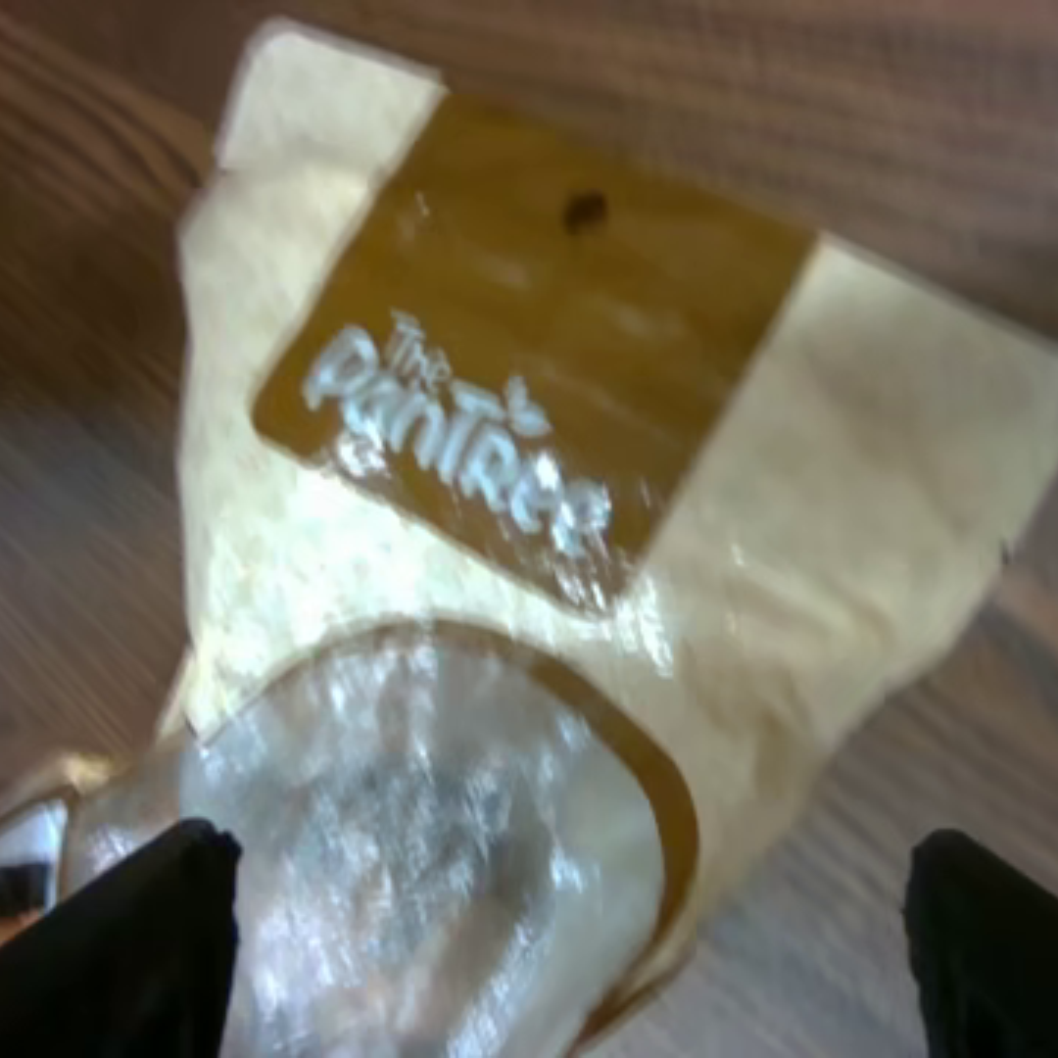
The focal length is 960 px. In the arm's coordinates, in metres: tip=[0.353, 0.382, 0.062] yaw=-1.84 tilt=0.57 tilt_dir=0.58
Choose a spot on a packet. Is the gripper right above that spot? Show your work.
Packet: pixel (618, 459)
Spot straight below the gripper: (744, 741)
Gap right in the image ≈ -0.017 m
Gap up in the image ≈ 0.041 m
Image right, in the arm's axes = (cos(yaw), sin(yaw)) = (cos(-1.84), sin(-1.84)) = (-0.266, -0.964)
Image up, in the arm's axes = (-sin(yaw), cos(yaw)) = (0.964, -0.266)
Move = gap right * image right + gap up * image up = -0.017 * (-0.266, -0.964) + 0.041 * (0.964, -0.266) = (0.044, 0.005) m
New position = tip + move = (0.353, 0.382) + (0.044, 0.005) = (0.397, 0.387) m
Length of the move = sqrt(0.044^2 + 0.005^2) = 0.044 m
Lined up (within 0.02 m)? 0.044 >= 0.02, so no
